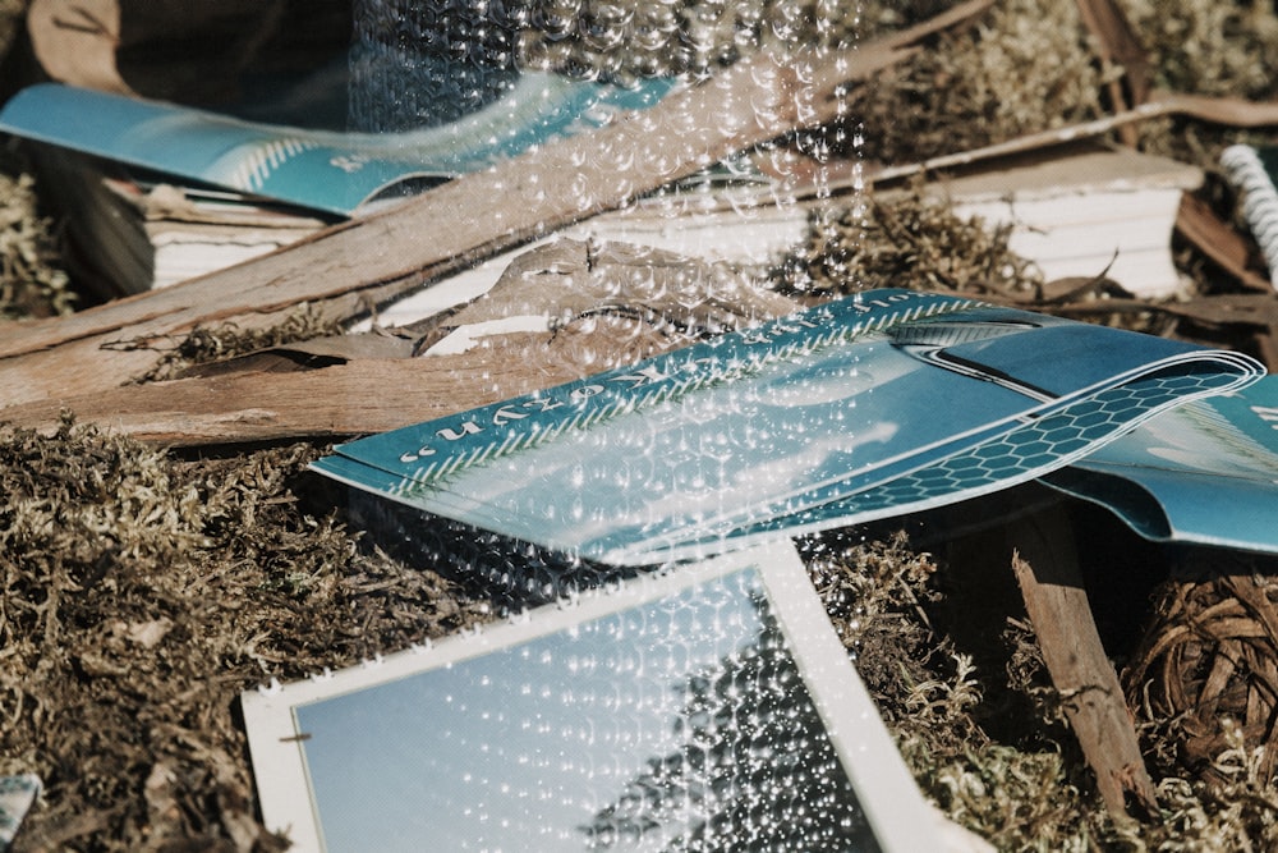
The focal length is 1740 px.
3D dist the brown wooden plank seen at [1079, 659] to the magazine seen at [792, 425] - 3 inches.
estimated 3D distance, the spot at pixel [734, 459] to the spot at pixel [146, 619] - 5 inches.
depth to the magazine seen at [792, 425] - 14 inches.
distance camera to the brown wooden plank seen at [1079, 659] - 14 inches.
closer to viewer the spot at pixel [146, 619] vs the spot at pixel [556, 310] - The spot at pixel [146, 619].
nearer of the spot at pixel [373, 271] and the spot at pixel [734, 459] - The spot at pixel [734, 459].
